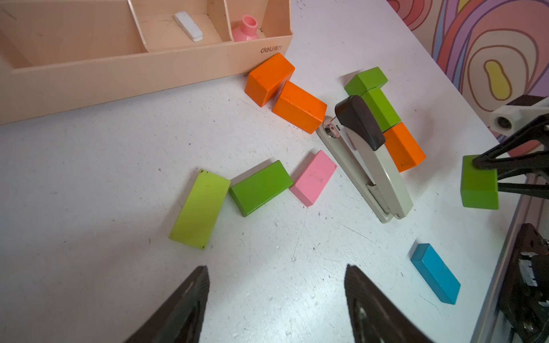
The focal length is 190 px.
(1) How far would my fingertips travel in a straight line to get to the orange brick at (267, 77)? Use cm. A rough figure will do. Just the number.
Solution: 19
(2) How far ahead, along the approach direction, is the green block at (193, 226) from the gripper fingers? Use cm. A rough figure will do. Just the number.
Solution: 6
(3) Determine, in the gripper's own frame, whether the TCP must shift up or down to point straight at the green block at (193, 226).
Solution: down
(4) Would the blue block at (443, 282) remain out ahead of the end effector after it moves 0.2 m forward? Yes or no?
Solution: no
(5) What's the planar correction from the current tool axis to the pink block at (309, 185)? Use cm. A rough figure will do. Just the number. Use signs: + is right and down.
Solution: 4, 2
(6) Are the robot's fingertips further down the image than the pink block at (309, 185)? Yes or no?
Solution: yes
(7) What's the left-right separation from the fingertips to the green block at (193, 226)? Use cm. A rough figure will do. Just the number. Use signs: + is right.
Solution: -7
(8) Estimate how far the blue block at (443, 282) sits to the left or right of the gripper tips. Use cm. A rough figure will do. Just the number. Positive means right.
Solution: 20
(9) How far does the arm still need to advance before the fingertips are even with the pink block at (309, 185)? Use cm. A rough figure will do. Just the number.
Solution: 12
